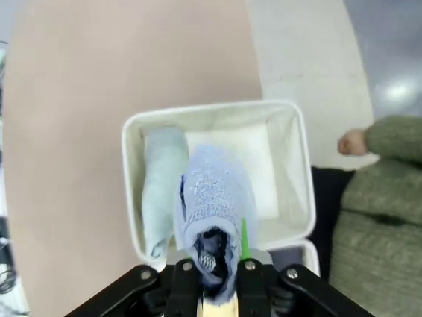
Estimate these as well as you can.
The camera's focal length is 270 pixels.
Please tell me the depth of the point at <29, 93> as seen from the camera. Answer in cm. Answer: Maybe 50.5 centimeters.
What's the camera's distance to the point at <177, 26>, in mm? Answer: Approximately 552 millimeters.
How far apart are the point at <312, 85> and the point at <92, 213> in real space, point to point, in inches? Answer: 58.2 inches
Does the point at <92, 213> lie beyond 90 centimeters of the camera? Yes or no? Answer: No
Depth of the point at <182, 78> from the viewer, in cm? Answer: About 54.2 centimeters from the camera.
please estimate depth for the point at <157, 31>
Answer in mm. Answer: Roughly 547 millimeters from the viewpoint.
